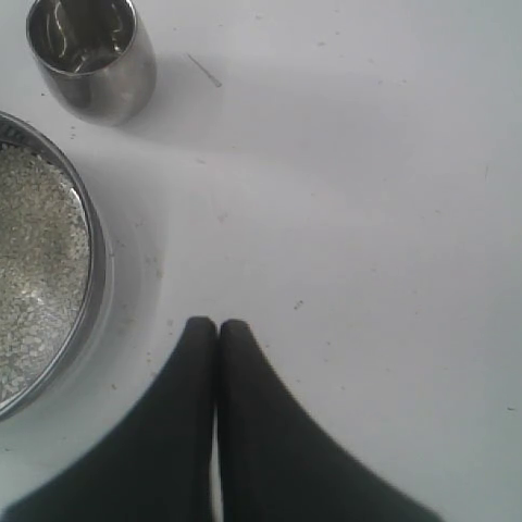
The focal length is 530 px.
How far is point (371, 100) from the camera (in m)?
0.41
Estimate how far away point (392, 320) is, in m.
0.36
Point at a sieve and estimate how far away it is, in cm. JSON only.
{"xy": [100, 272], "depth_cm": 36.7}
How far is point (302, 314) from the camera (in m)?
0.37
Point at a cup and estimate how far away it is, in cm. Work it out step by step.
Position in the image: (90, 48)
Opposite edges: (37, 63), (156, 63)
Size in the image = 156 - 37 = 119 px
Actual size ≈ 8.6 cm
Depth = focal length × actual size / size in the image = 530 × 8.6 / 119 = 38.3 cm
